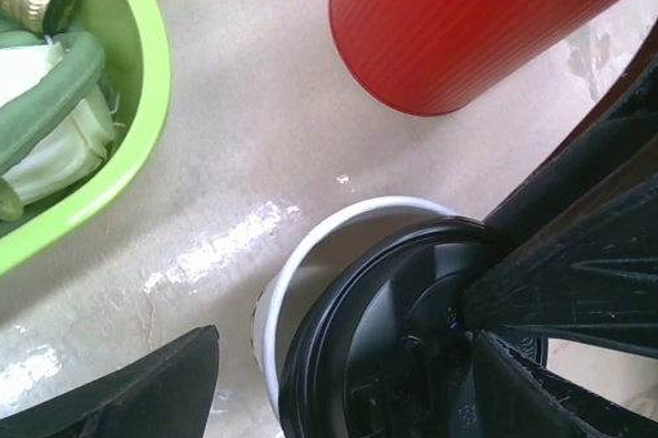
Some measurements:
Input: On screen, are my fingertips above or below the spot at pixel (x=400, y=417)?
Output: Above
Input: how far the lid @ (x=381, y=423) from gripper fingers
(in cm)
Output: 2.6
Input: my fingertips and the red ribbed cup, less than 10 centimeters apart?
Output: No
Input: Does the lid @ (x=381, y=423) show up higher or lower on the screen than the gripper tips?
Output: Lower
